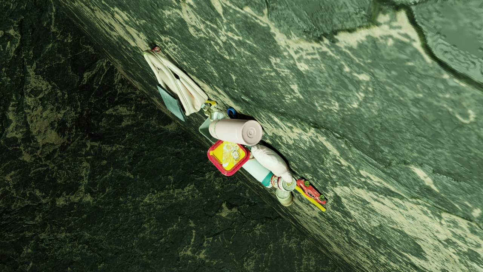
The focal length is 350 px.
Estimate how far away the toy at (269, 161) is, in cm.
102.9
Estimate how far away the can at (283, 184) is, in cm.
117.4
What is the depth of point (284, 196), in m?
1.392
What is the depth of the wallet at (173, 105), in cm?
110.9
